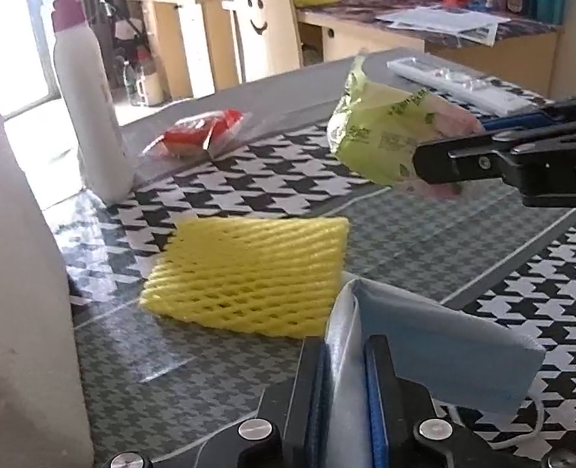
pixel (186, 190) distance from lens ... 330 mm
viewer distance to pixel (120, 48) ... 2711 mm
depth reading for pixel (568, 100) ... 156 mm
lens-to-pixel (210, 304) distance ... 216 mm
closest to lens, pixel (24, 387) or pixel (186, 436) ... Pixel (24, 387)
